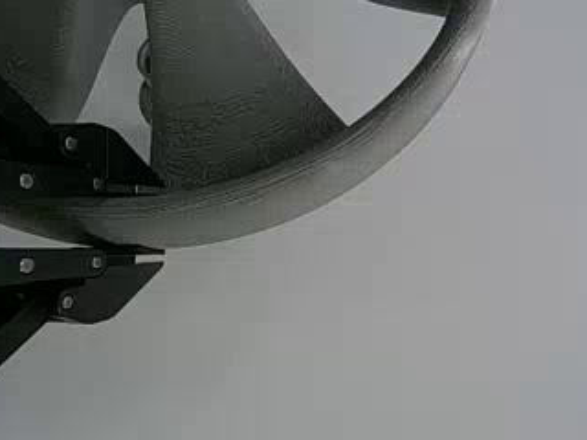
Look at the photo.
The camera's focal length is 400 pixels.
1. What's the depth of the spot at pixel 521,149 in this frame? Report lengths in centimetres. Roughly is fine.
34 centimetres
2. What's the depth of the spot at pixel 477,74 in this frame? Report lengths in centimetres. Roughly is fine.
36 centimetres
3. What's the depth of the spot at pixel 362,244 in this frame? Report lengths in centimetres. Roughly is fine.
33 centimetres
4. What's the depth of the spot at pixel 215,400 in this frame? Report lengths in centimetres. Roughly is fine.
30 centimetres
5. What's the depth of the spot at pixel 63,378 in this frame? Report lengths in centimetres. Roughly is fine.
31 centimetres
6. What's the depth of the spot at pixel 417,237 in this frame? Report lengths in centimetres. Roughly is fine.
33 centimetres
